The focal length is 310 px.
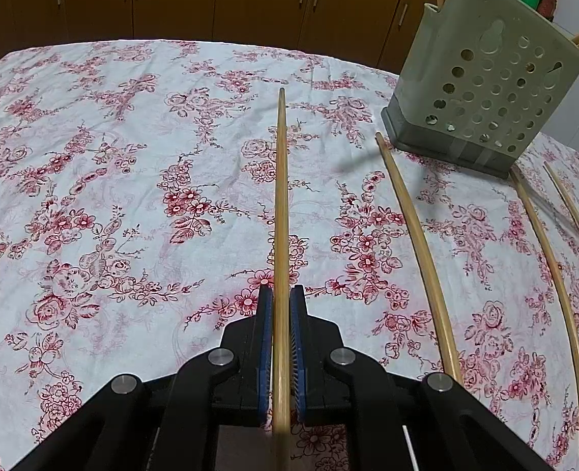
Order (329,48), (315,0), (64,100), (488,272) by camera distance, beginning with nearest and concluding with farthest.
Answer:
(488,272), (64,100), (315,0), (329,48)

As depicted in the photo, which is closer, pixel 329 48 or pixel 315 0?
pixel 315 0

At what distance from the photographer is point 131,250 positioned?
0.425ft

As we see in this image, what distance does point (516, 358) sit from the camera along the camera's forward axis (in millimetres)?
131

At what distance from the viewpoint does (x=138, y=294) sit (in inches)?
4.67

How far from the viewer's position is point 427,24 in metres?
0.164

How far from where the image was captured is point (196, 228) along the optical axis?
0.144 meters

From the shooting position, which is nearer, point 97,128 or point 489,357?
point 489,357

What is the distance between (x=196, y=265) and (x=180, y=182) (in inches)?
2.03

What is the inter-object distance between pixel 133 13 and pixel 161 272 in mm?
1408

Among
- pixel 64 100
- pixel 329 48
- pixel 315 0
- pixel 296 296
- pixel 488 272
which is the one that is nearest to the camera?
pixel 296 296

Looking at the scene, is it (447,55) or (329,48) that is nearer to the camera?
(447,55)

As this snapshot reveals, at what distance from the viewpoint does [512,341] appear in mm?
136

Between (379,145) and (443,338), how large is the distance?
0.140 meters

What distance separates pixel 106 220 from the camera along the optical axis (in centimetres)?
13.5

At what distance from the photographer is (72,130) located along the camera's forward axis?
0.166m

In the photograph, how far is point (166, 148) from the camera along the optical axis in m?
0.171

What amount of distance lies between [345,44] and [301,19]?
0.728 ft

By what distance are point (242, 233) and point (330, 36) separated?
1.299 meters

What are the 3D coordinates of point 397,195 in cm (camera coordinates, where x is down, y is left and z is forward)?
(-2.4, -6.7, 18.5)

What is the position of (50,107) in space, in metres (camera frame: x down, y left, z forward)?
(-0.097, 0.186, 0.177)

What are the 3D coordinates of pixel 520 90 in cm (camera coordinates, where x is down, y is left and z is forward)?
(-10.0, -16.8, 16.3)

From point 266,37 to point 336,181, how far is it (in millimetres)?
1242
